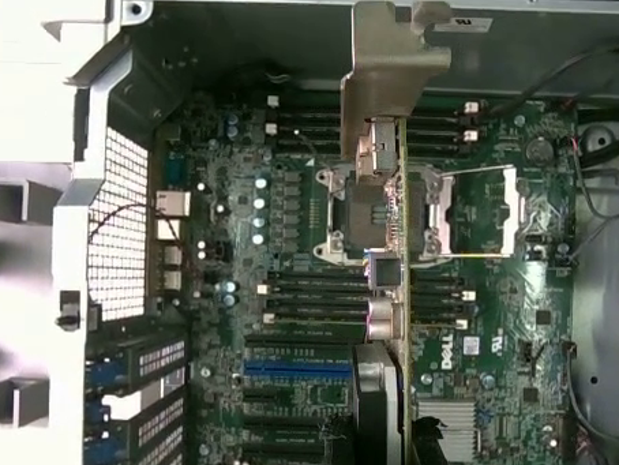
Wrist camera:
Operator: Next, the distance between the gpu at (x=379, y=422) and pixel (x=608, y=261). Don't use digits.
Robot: thirty-four centimetres
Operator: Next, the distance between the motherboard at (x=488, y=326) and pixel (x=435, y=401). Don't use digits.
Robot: seven centimetres
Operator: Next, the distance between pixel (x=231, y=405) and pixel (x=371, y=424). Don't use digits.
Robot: twenty-nine centimetres
